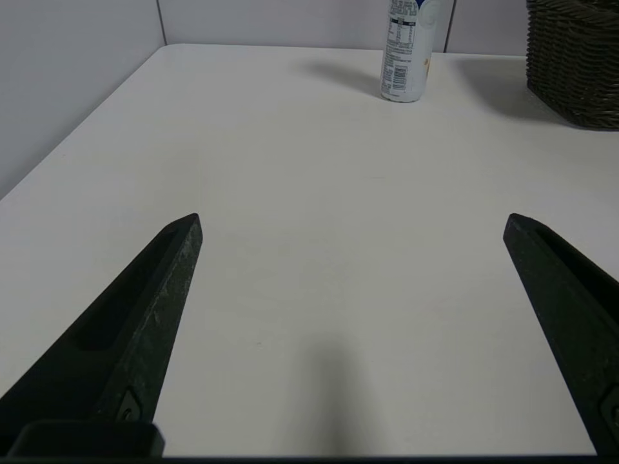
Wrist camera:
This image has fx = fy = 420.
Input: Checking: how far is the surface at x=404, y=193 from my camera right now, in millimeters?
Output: 350 millimeters
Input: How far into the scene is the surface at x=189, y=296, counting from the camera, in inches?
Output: 10.3 inches
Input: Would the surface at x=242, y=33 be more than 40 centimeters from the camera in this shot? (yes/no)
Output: Yes
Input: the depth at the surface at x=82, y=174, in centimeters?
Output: 36.2 centimeters
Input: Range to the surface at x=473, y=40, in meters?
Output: 0.632 meters
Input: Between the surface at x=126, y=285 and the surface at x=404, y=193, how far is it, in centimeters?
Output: 28.3 centimeters
